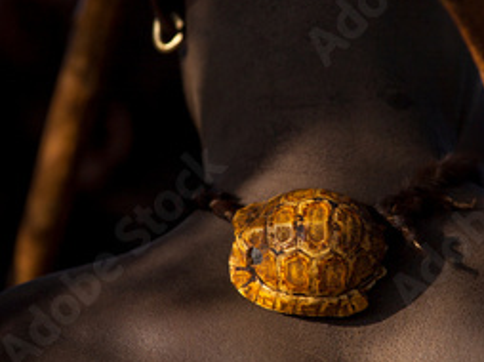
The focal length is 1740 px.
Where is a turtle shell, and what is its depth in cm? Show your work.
Pixel: (307, 254)
Opposite edges: (233, 250), (383, 256)
Size in the image = √((383 − 233)² + (256 − 250)²) = 150 px
Actual size ≈ 7.0 cm
Depth = focal length × actual size / size in the image = 1740 × 7.0 / 150 = 81.2 cm
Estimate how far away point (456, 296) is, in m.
0.808
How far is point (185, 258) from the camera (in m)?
0.861
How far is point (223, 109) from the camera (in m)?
0.917
